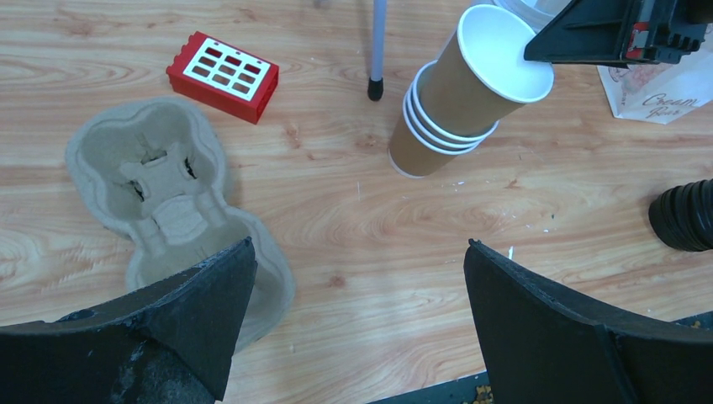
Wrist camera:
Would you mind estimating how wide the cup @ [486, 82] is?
~0.098m.
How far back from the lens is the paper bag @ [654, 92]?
~0.515m.
